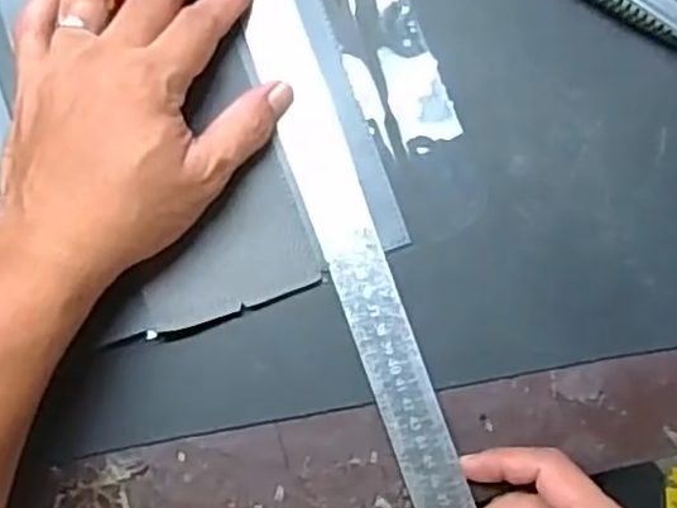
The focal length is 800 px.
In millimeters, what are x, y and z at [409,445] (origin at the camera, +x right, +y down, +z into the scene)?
(36, 95, 388)

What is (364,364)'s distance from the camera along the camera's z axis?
0.40 metres

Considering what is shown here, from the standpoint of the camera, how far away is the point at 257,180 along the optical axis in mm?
412

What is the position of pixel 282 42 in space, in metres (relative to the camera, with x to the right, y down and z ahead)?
(-0.026, -0.107, 0.422)

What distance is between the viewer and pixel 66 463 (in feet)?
1.31

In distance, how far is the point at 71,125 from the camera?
0.37 metres

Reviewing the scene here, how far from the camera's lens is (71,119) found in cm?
36.8

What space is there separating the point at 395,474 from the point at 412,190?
143 millimetres

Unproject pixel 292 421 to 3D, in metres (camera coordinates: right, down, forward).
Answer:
(-0.021, 0.083, 0.398)

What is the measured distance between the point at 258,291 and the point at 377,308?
0.06 meters

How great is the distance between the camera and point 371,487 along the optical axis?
392 millimetres

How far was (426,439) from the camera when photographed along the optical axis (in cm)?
38.8

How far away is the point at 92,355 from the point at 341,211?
13.7 centimetres

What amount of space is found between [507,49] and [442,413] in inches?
7.65

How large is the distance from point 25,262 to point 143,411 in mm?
93

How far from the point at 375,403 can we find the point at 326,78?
0.546ft

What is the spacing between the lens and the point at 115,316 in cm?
40.6

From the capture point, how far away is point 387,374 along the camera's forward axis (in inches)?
15.48
